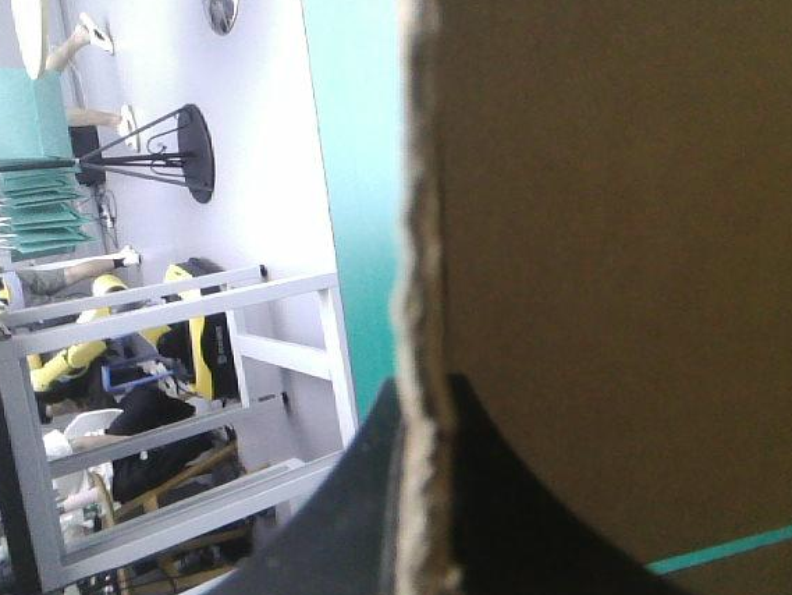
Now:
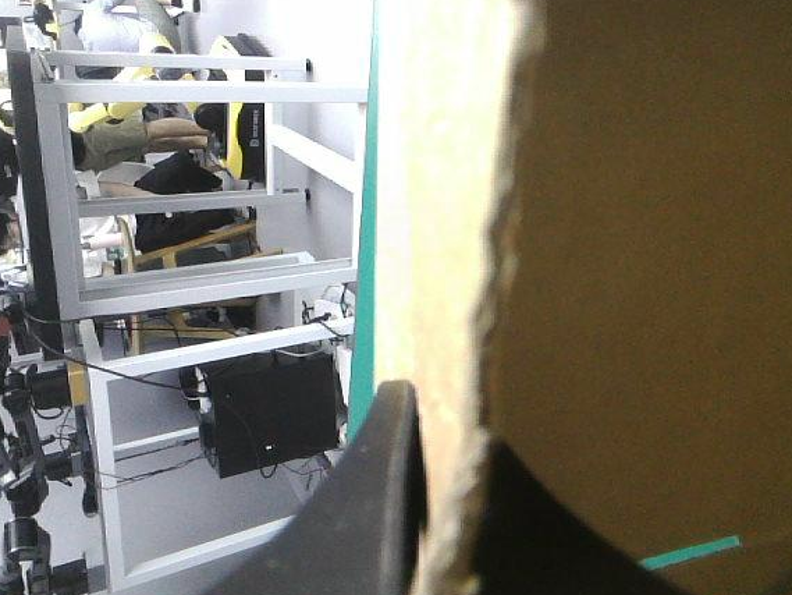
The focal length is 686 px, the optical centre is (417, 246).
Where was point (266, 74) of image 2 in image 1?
[222, 287]
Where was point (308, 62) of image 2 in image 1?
[262, 267]
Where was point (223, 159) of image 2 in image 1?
[192, 384]
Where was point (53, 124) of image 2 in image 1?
[15, 383]
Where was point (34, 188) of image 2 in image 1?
[1, 457]
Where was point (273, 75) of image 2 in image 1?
[230, 287]
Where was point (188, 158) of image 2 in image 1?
[156, 391]
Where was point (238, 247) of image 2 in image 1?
[221, 474]
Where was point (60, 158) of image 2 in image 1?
[25, 413]
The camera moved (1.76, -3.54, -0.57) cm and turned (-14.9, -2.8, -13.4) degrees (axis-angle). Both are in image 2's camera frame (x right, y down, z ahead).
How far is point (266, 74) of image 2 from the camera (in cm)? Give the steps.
Same point in image 1: (222, 287)
Lens distortion: small
With the camera's turn undone = (222, 287) rotated by (14.9, 2.8, 13.4) degrees = (270, 65)
Parallax in y = 65 − 74 = -9 px, too small to triangulate
Depth by eye ≈ 285.0 cm
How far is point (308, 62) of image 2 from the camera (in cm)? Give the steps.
Same point in image 1: (262, 267)
Lens distortion: small
With the camera's turn undone = (262, 267) rotated by (14.9, 2.8, 13.4) degrees = (313, 54)
Parallax in y = 54 − 62 = -8 px, too small to triangulate
Depth by eye ≈ 273.9 cm
